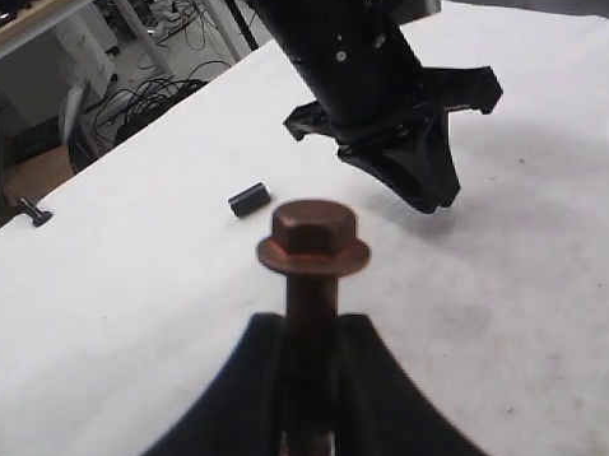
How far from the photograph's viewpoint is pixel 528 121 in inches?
18.46

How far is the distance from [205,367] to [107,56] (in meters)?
3.160

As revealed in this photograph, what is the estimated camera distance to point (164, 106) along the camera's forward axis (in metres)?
2.137

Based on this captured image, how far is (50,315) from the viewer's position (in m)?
0.548

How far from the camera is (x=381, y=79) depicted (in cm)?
34.7

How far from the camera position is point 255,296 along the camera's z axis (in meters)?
0.455

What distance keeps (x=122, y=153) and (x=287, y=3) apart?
0.457 meters

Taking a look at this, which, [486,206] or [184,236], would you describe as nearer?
[486,206]

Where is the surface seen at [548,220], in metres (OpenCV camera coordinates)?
(0.153, -0.005, 0.391)

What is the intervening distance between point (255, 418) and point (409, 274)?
33.4 centimetres

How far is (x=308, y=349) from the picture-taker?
110 millimetres

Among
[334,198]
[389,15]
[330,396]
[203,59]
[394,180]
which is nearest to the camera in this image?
[330,396]

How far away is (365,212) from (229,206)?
12.6cm

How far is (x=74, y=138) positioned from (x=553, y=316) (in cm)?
181.5

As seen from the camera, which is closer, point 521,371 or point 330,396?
point 330,396

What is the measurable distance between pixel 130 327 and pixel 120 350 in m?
0.020

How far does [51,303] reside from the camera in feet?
1.838

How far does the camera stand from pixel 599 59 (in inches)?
19.12

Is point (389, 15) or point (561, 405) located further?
point (389, 15)

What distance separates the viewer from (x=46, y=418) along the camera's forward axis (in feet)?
1.494

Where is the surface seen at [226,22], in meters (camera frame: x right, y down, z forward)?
(-0.260, -0.681, 2.039)

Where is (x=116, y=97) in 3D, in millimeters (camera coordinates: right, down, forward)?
(-903, -628, 2991)

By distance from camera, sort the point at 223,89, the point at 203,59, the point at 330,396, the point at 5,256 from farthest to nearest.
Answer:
the point at 203,59 > the point at 223,89 > the point at 5,256 > the point at 330,396
